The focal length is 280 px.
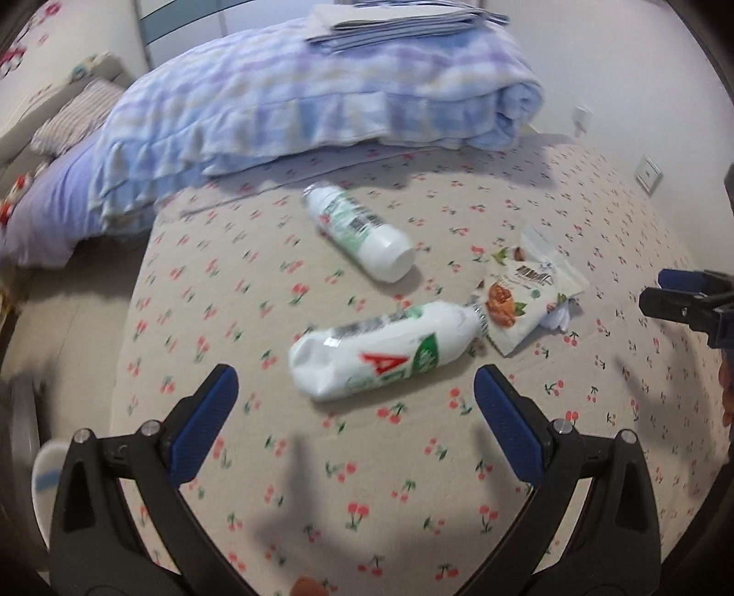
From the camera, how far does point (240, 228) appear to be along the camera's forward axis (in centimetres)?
25.6

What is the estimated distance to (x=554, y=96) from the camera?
66.4 cm

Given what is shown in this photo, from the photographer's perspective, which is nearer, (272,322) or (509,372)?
(509,372)

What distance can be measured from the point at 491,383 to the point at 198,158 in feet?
1.148

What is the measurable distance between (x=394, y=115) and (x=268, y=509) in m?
0.342

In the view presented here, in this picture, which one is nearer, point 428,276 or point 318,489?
point 318,489

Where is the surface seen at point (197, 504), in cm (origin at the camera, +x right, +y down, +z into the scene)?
(-9.9, 13.5, 11.7)

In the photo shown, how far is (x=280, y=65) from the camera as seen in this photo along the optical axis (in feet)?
0.755

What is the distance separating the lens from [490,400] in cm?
9.3

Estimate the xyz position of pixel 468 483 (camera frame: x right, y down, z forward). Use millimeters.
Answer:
(65, 112, 124)

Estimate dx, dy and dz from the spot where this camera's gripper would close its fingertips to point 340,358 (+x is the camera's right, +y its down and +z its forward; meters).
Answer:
(-0.008, 0.002, 0.014)

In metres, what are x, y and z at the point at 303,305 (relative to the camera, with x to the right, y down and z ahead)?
(-0.038, 0.012, 0.202)

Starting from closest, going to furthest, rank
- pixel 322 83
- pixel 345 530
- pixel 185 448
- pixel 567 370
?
1. pixel 185 448
2. pixel 345 530
3. pixel 567 370
4. pixel 322 83

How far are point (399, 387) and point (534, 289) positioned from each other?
0.117 m

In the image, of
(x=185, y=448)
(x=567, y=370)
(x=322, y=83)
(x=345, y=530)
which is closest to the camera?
(x=185, y=448)

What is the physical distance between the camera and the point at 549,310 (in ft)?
0.526

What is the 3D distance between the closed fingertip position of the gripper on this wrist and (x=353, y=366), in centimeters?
1.3

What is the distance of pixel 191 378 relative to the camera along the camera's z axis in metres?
0.169

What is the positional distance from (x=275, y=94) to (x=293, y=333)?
0.800ft

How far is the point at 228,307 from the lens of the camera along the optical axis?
20.3 cm

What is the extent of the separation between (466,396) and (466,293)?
79 millimetres

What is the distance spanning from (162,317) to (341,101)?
263mm

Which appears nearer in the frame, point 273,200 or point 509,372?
point 509,372

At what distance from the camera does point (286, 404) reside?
0.525ft

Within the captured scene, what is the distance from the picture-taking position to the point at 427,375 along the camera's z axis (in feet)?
0.548

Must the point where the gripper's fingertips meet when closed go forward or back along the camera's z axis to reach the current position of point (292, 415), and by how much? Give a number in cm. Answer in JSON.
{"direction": "forward", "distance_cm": 2.5}

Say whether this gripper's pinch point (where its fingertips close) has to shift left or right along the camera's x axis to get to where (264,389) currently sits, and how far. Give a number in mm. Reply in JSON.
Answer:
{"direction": "left", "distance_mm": 58}
